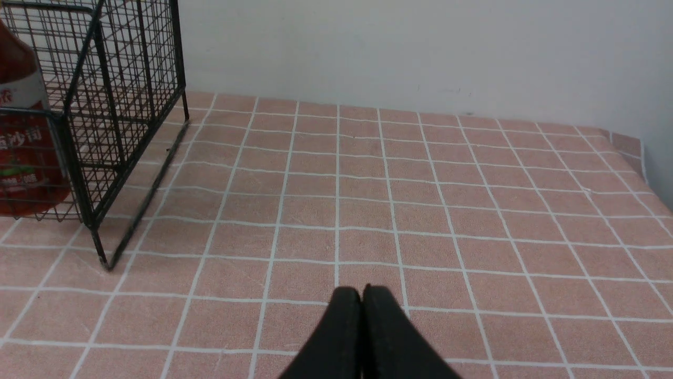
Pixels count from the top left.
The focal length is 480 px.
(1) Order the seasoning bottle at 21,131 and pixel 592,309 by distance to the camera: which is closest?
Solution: The seasoning bottle at 21,131.
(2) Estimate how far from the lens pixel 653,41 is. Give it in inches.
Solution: 21.8 in.
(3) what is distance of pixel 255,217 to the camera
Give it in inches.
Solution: 16.8 in.
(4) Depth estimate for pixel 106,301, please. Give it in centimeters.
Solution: 34.2 cm.
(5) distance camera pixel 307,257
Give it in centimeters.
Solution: 39.5 cm.
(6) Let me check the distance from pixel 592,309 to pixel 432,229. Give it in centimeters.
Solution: 14.1 cm.
